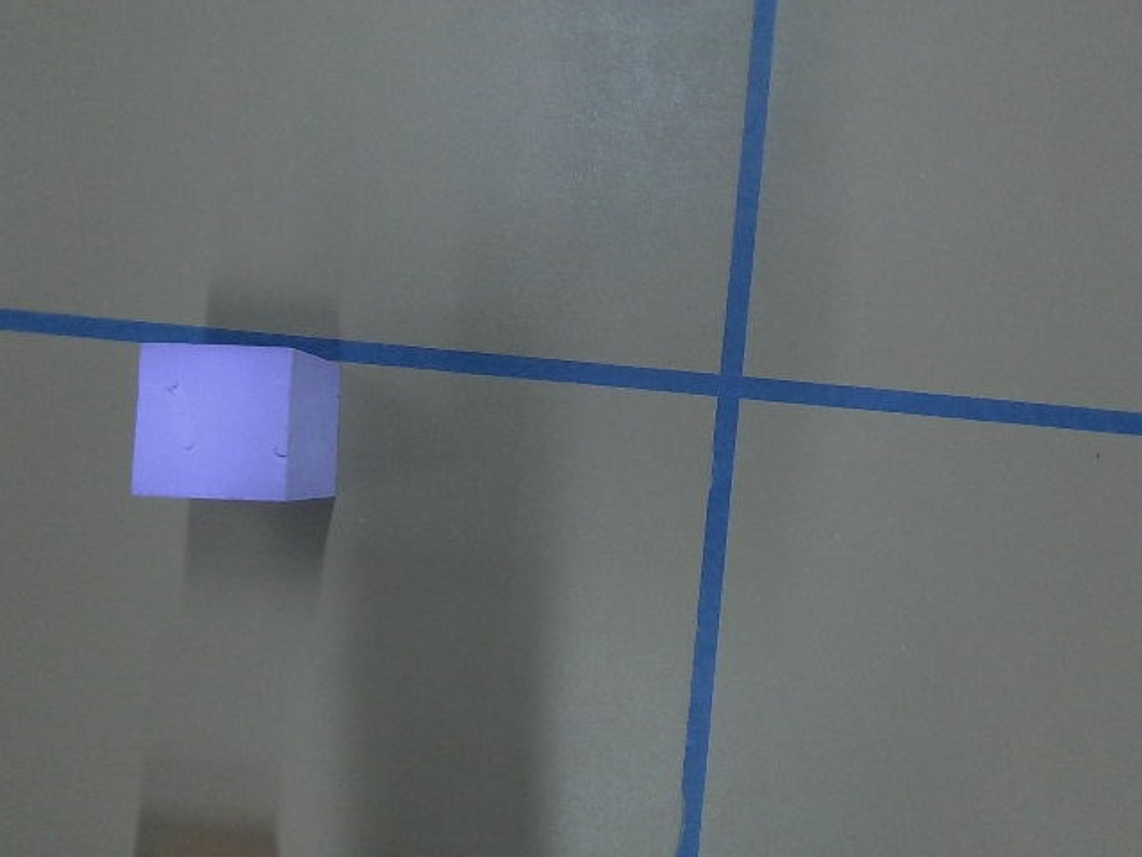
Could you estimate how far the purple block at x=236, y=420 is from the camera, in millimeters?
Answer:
321
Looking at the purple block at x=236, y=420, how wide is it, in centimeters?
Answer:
7.9
